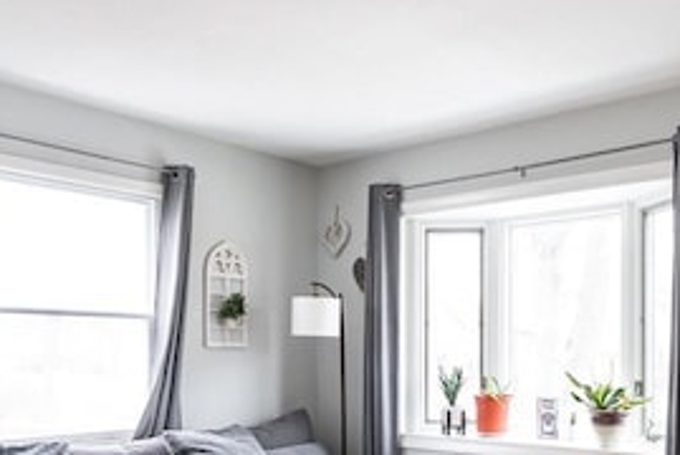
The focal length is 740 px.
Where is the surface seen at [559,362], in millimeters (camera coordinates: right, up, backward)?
(1384, -844, -4426)

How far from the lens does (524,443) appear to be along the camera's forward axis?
4.05m

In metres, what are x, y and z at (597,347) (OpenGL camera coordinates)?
(1.57, -0.72, -4.26)

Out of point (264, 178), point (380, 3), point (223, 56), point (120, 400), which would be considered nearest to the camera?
point (380, 3)

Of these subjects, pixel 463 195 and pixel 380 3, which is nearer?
pixel 380 3

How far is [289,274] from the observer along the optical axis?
17.3 feet

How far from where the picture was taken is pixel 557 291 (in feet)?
14.9

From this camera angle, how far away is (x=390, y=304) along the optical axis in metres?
4.79

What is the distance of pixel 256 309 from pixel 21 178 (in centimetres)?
157

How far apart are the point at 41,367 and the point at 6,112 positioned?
131cm

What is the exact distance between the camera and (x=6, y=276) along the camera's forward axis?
4.14m

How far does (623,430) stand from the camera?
12.3ft

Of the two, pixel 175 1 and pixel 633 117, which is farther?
pixel 633 117

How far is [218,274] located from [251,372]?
27.0 inches

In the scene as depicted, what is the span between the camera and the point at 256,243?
16.8 feet

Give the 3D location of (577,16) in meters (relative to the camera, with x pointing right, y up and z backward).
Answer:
(0.97, 0.83, -3.02)

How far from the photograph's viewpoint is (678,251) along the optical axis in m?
3.46

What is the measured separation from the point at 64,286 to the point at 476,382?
8.22 ft

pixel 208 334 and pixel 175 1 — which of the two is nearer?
pixel 175 1

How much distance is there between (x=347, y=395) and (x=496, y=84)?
2385 millimetres

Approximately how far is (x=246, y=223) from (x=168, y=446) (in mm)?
1572

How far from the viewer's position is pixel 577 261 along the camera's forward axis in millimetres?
4452

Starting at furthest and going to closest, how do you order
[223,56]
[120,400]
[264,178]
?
[264,178] → [120,400] → [223,56]
